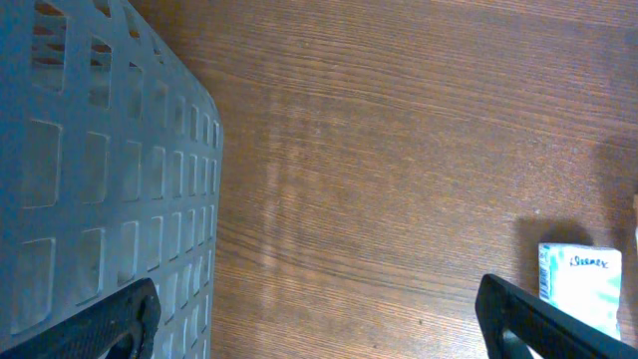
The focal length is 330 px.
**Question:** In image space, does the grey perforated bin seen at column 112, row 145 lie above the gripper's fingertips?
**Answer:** yes

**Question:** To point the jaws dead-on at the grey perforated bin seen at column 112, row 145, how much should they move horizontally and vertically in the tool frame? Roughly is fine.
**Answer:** left by 87 millimeters, then up by 26 millimeters

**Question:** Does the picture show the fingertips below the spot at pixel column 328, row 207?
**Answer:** yes

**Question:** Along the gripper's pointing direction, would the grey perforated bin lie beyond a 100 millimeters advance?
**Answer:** no

